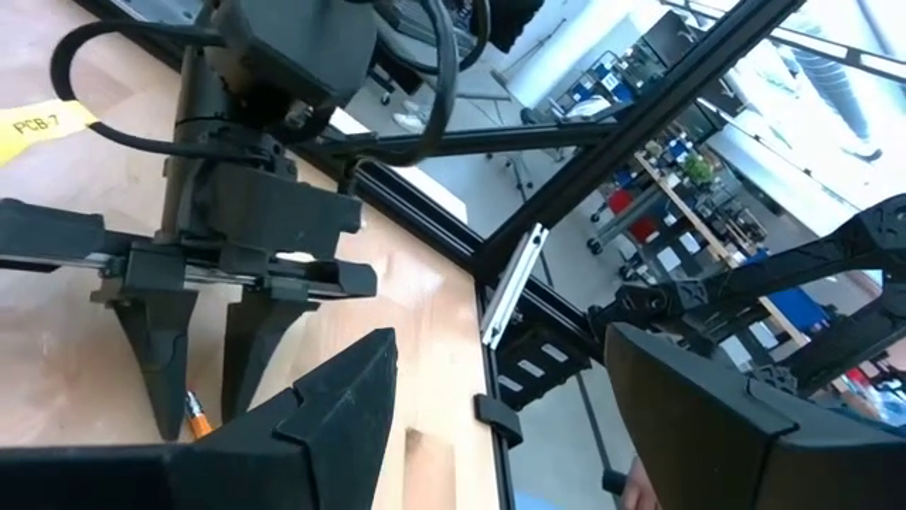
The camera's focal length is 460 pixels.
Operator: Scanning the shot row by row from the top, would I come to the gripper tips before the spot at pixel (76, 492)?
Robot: Yes.
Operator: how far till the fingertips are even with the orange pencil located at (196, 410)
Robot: 3.9 in along the approach axis.
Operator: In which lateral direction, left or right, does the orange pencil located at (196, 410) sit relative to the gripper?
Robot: left
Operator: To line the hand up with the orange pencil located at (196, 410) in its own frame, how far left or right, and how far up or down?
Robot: It's 5.7 in to the left and 3.9 in down.
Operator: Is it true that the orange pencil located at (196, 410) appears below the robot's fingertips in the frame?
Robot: Yes.
